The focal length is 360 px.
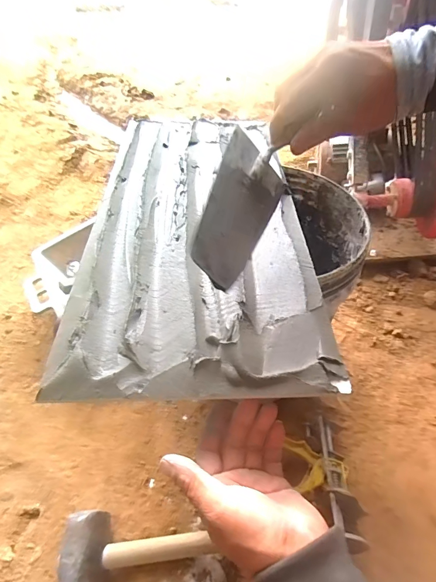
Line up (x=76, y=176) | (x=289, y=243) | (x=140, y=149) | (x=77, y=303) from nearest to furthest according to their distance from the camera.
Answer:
(x=77, y=303) < (x=289, y=243) < (x=140, y=149) < (x=76, y=176)

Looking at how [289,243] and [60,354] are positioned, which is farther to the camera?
[289,243]

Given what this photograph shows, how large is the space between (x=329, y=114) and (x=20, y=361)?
0.828 metres

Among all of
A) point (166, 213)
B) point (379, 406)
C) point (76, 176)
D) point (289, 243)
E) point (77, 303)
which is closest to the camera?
point (77, 303)

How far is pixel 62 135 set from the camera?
6.502 feet

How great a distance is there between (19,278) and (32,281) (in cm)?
29.4

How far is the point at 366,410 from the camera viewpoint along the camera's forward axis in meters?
0.692

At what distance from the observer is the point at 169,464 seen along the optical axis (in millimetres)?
289

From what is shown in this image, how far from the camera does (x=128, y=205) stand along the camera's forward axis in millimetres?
507

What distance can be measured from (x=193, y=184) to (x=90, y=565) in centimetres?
55.4

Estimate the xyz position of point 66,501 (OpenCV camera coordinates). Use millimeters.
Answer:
(-253, 351, 604)

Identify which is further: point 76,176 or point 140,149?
point 76,176

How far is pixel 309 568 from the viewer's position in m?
0.235

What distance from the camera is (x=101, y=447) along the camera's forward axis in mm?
663

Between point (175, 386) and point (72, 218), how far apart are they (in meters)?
1.186

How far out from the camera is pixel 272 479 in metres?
0.325

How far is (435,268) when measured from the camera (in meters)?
0.941

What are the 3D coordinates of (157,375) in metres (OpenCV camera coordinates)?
(-0.053, 0.074, 0.316)

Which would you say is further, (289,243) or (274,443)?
(289,243)

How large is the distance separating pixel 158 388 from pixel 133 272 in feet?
0.464

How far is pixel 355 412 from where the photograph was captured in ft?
2.260

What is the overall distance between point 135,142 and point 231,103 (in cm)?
179.3

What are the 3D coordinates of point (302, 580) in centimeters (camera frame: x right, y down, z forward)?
(5.4, 18.5, 23.1)
